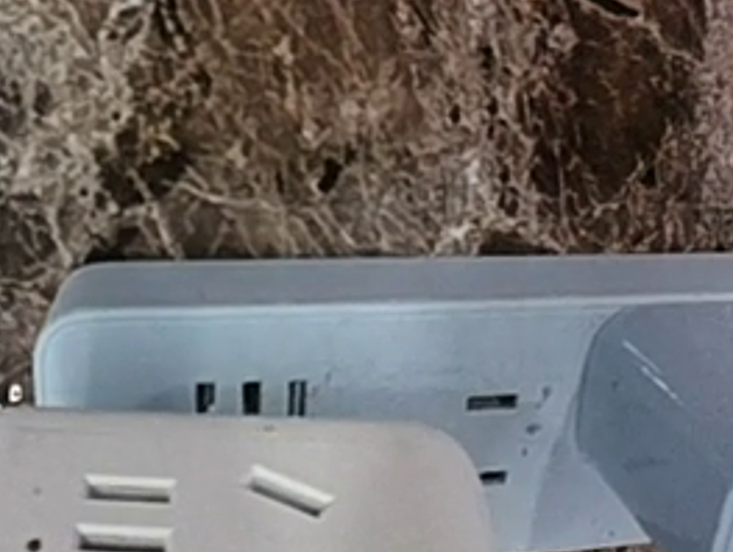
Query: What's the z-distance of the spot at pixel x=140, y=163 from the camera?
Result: About 14.3cm.
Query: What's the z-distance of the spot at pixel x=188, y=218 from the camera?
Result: About 14.7cm.
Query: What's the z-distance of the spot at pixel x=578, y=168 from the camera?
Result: About 15.8cm.
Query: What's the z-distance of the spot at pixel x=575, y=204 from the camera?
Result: About 16.0cm.
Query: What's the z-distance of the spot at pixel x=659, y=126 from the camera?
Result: About 15.9cm.
